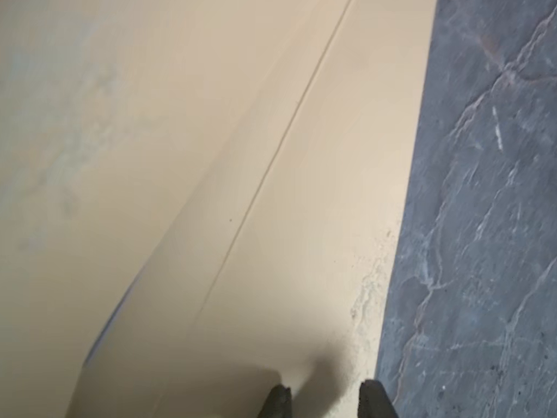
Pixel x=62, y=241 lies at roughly 0.078 metres from the camera.
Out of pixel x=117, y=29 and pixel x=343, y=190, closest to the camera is pixel x=117, y=29.
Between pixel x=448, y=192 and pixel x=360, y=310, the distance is 0.044 metres.
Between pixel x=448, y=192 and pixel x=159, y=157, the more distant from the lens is pixel x=448, y=192.
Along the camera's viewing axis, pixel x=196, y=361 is 0.090 metres out.
